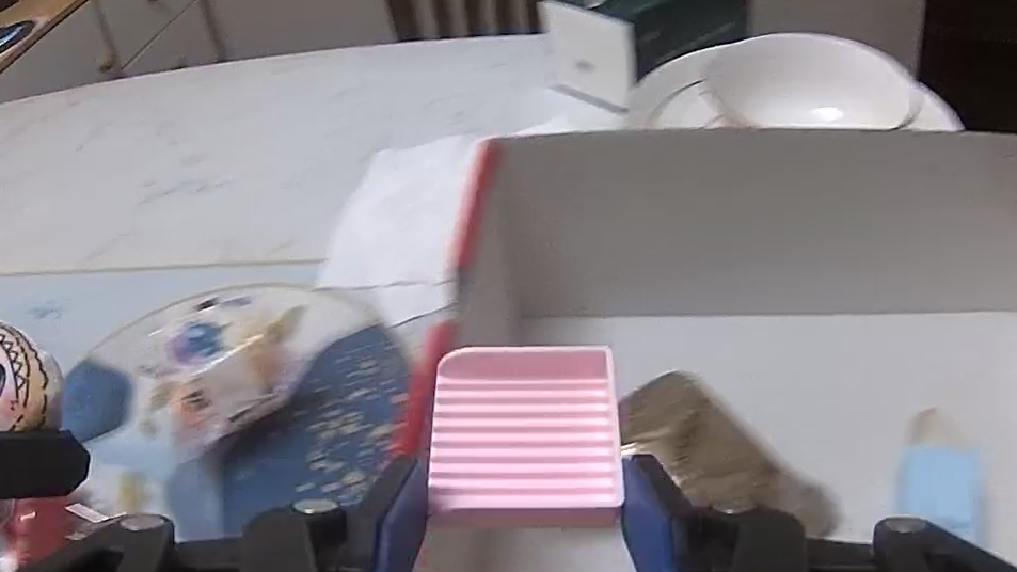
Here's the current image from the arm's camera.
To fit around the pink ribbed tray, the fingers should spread 3.8 cm.
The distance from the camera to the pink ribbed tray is 16.2 cm.
